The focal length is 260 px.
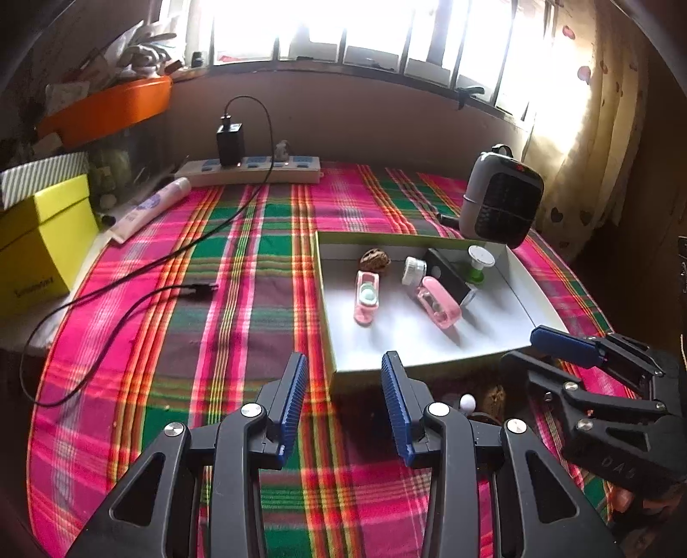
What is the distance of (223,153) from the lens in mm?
358

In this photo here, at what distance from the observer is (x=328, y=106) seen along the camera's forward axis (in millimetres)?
459

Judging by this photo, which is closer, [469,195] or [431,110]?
[469,195]

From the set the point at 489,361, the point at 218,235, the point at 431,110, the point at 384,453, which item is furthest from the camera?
the point at 431,110

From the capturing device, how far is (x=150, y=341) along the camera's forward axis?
0.572ft

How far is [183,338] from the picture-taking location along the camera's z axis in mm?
183

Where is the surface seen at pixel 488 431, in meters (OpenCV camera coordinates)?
(0.047, 0.046, 0.068)

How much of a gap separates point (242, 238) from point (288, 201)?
0.107 meters

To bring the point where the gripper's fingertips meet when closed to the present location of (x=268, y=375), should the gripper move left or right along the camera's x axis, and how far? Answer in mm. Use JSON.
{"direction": "left", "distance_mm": 52}

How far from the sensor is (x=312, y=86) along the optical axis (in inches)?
16.73

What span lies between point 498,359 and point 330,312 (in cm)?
14.5

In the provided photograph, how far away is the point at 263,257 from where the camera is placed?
26.0cm

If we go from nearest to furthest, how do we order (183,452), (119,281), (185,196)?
(183,452)
(119,281)
(185,196)

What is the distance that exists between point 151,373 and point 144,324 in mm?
52

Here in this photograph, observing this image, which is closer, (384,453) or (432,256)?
(384,453)

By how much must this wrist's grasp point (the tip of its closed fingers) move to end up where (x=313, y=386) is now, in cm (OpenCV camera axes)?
(-2.0, 3.1, 4.3)

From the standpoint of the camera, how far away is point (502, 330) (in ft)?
0.763

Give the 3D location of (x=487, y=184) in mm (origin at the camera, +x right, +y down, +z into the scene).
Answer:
(183, -136, 281)

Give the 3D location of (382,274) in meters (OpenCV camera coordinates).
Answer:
(0.036, -0.016, 0.247)

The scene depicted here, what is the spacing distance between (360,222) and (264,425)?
0.294m

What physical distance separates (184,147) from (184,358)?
0.503m

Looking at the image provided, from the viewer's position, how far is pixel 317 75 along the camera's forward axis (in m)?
0.410

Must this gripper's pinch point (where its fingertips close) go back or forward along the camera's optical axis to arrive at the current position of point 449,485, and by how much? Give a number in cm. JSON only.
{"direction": "back", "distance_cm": 8.5}

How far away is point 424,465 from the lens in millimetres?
64

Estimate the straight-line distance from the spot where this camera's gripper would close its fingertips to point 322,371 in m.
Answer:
0.060

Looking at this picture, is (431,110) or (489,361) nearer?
(489,361)

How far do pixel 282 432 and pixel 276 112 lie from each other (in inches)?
22.54
